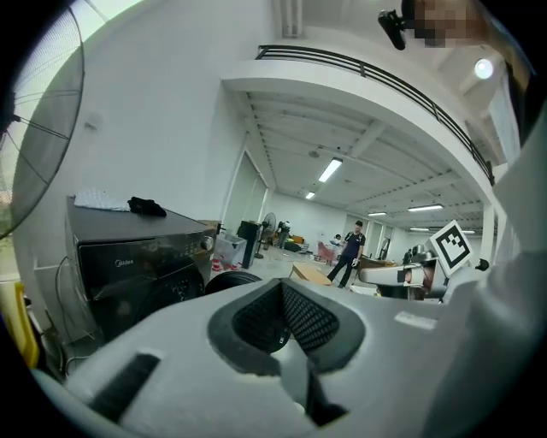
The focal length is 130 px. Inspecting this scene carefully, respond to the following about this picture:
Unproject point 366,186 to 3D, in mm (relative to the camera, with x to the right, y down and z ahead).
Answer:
(2626, -899, 3288)

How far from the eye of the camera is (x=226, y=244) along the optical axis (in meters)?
1.70

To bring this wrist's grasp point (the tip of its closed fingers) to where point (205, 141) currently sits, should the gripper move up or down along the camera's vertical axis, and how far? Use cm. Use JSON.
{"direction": "up", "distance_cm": 93.1}

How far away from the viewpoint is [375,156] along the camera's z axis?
6.643 feet

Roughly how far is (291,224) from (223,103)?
5034 millimetres

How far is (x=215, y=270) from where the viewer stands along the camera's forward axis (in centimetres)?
109.0

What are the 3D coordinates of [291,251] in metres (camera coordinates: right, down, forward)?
(0.645, 1.572, 5.605)

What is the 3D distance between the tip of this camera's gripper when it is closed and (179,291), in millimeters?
548

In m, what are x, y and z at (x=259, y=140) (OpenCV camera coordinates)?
(-0.383, -1.699, 2.626)

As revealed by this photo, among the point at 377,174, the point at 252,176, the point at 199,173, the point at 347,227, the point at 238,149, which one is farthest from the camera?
the point at 347,227

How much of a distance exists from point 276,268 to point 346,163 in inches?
124.25

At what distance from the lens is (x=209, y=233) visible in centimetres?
58.7

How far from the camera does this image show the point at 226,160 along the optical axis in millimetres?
1858

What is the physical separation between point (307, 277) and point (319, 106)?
268.0 centimetres

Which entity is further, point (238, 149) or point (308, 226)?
point (308, 226)

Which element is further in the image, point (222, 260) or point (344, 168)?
point (344, 168)

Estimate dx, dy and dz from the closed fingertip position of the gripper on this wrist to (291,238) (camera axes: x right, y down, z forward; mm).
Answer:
(647, 922, 5637)

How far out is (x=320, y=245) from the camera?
4936 millimetres

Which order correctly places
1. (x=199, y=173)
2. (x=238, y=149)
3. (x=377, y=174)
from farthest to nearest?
(x=377, y=174) → (x=238, y=149) → (x=199, y=173)

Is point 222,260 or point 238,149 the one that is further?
point 238,149

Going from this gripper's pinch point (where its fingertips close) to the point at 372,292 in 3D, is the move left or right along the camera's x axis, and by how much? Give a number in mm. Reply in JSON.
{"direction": "right", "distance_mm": 1030}

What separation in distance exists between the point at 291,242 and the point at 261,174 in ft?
10.66

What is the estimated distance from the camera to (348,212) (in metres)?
5.48

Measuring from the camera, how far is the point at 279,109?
5.617 feet

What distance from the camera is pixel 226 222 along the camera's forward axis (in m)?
2.78

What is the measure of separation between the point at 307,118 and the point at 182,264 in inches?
92.14

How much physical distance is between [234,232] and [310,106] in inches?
125.71
